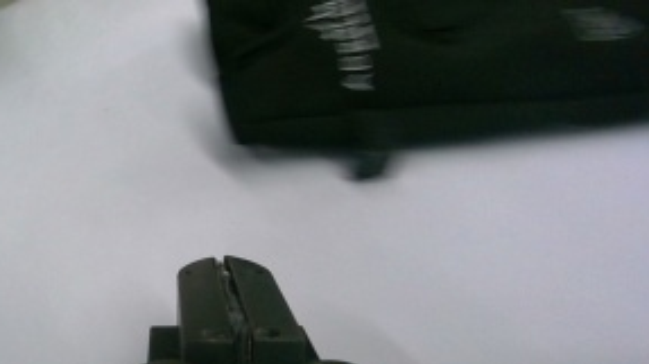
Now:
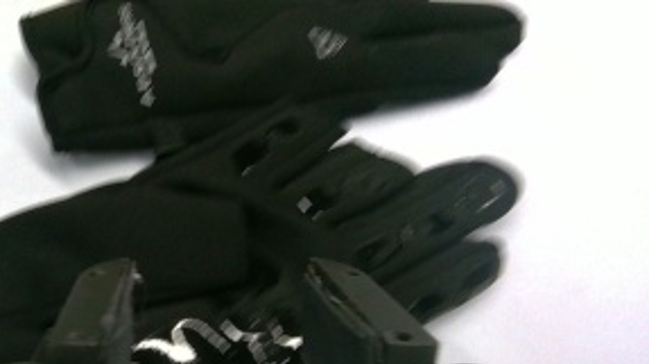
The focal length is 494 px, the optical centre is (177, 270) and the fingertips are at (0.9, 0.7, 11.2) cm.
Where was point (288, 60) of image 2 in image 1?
[545, 45]
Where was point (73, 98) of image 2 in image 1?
[266, 80]
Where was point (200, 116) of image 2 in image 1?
[423, 111]
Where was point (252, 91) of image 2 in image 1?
[491, 85]
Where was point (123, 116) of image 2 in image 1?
[323, 104]
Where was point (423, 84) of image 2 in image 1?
out of view
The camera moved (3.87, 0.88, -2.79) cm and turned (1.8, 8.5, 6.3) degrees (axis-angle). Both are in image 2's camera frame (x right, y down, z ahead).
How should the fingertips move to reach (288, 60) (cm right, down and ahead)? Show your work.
In image 1: (545, 45)
Lens distortion: small
With the camera's turn undone = (545, 45) rotated by (-1.8, -8.5, -6.3) degrees = (415, 51)
Disparity in x = 415 − 288 = 127 px
Pixels from centre = 415 − 177 = 238 px
Depth = (focal length × move right − pixels from centre × move ahead) / disparity = (494 × 3.87 − 238 × (-2.79)) / 127 = (1911.78 − (-664.02)) / 127 = 2575.8 / 127 = 20.3 cm
Right of the camera = (x − centre x) × depth / focal length = (288 − 177) × 20.3 / 494 = 4.6 cm
Down from the camera = (y − centre y) × depth / focal length = (60 − 270) × 20.3 / 494 = -8.6 cm
Offset = (right, down, depth) − fingertips = (4.6, -8.6, 20.3) − (0.9, 0.7, 11.2) = (3.7, -9.3, 9.1) cm
If I closed now, would that point be between the fingertips? no
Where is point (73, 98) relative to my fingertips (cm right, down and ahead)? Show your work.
In image 1: (266, 80)
Lens distortion: small
With the camera's turn undone = (266, 80) rotated by (-1.8, -8.5, -6.3) degrees = (171, 95)
Disparity in x = 171 − 73 = 98 px
Pixels from centre = 171 − 177 = -6 px
Depth = (focal length × move right − pixels from centre × move ahead) / disparity = (494 × 3.87 − (-6) × (-2.79)) / 98 = (1911.78 − 16.74) / 98 = 1895.04 / 98 = 19.3 cm
Right of the camera = (x − centre x) × depth / focal length = (73 − 177) × 19.3 / 494 = -4.1 cm
Down from the camera = (y − centre y) × depth / focal length = (98 − 270) × 19.3 / 494 = -6.7 cm
Offset = (right, down, depth) − fingertips = (-4.1, -6.7, 19.3) − (0.9, 0.7, 11.2) = (-5.0, -7.4, 8.1) cm
If I closed now, would that point be between the fingertips? no
